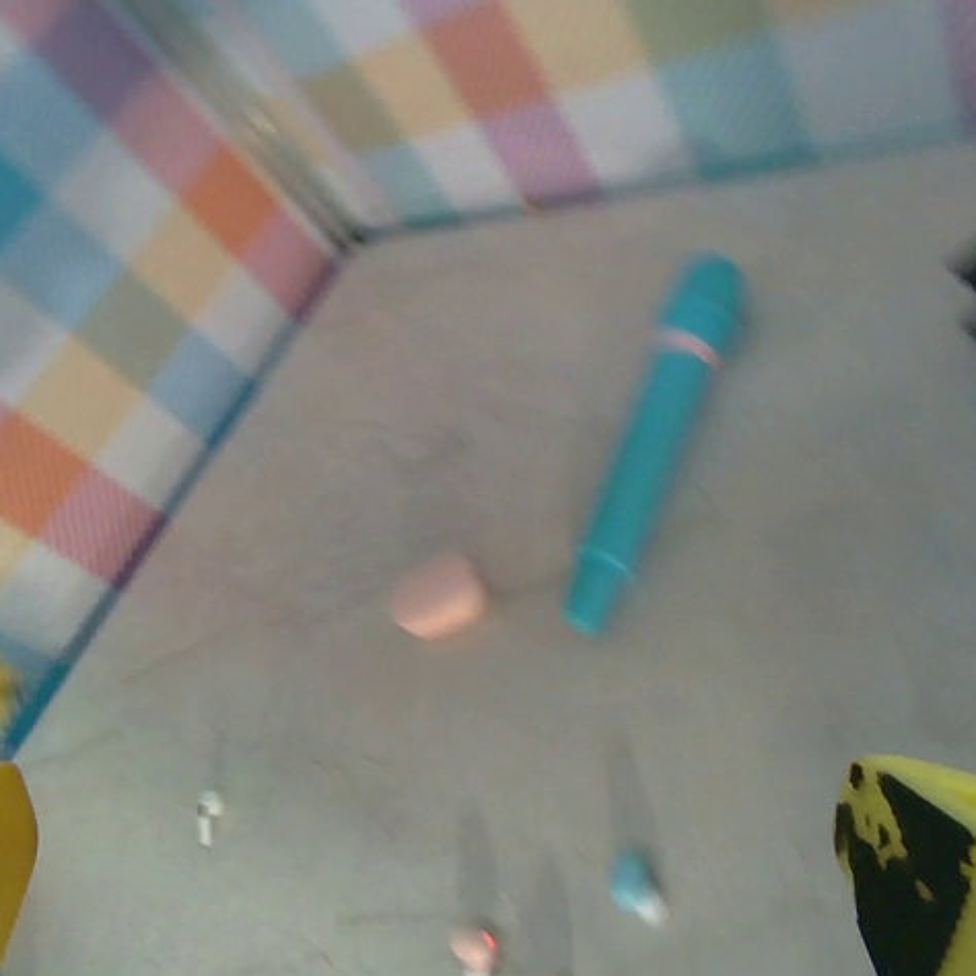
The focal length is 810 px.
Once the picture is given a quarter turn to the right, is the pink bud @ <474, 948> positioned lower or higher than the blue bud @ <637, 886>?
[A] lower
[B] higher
B

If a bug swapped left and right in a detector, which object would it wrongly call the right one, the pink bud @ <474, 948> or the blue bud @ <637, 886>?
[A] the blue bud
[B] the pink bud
B

